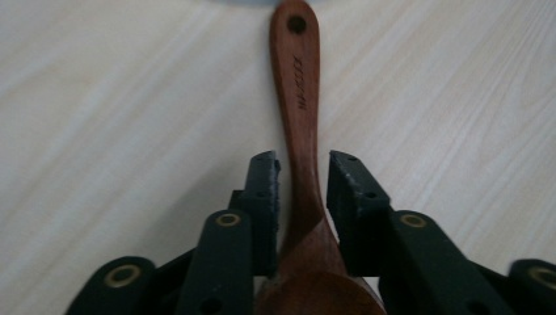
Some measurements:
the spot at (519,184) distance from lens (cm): 14
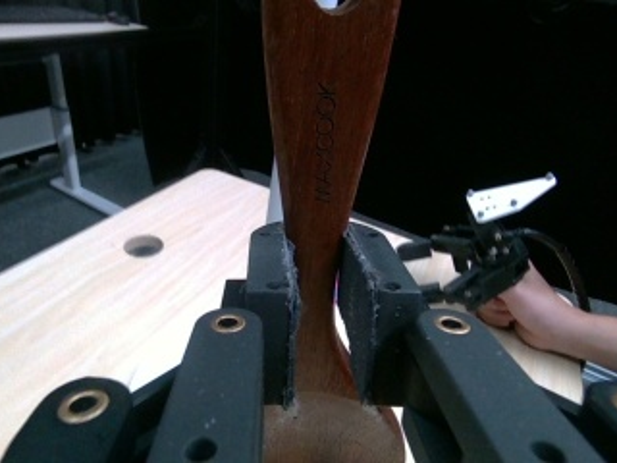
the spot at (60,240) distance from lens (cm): 159
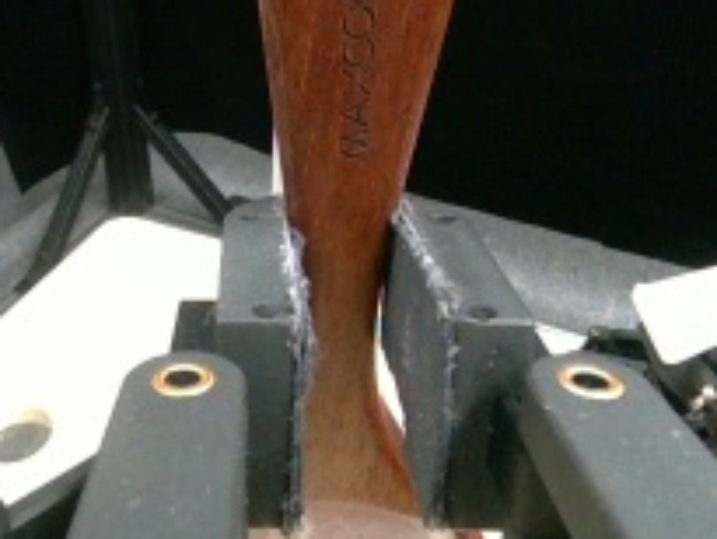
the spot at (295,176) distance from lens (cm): 9
